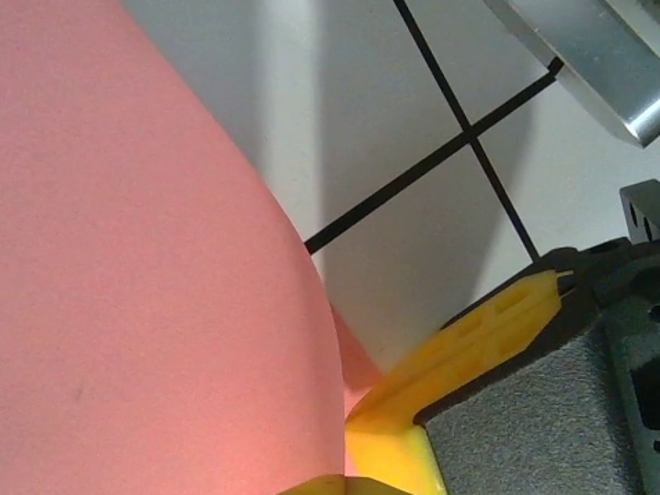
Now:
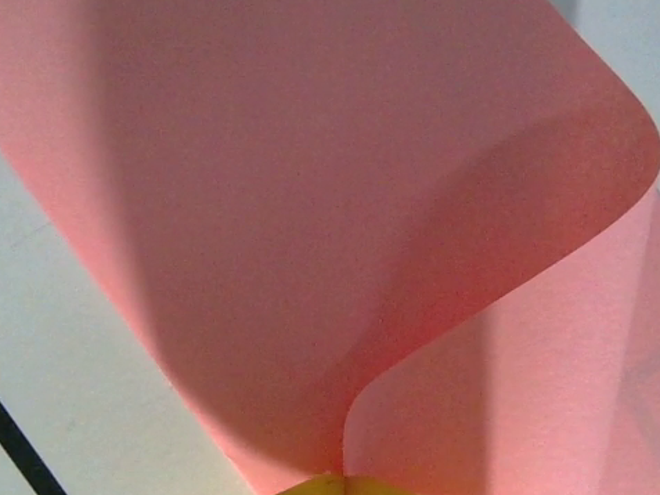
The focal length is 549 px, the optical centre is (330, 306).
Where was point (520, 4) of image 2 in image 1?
[95, 0]
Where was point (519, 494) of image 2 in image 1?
[116, 415]
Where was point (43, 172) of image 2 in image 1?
out of view
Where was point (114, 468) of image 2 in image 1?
out of view
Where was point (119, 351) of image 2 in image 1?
out of view
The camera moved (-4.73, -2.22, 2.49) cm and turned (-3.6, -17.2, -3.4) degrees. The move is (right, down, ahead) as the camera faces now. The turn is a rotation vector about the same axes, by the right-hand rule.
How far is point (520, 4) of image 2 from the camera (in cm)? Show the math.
In image 1: (95, 0)
Lens distortion: small
Without the rotation = (95, 0) rotated by (3.6, 17.2, 3.4) degrees = (286, -31)
Parallax in x = 286 - 520 = -234 px
Pixels from centre = 286 - 330 = -44 px
Depth = (focal length × move right - pixels from centre × move ahead) / parallax = (549 × (-4.73) - (-44) × 2.49) / (-234) = (-2596.77 - (-109.56)) / (-234) = -2487.21 / (-234) = 10.6 cm
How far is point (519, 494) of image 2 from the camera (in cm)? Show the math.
In image 1: (116, 415)
Lens distortion: small
Without the rotation = (116, 415) rotated by (3.6, 17.2, 3.4) degrees = (287, 366)
Parallax in x = 287 - 519 = -232 px
Pixels from centre = 287 - 330 = -43 px
Depth = (focal length × move right - pixels from centre × move ahead) / parallax = (549 × (-4.73) - (-43) × 2.49) / (-232) = (-2596.77 - (-107.07)) / (-232) = -2489.7 / (-232) = 10.7 cm
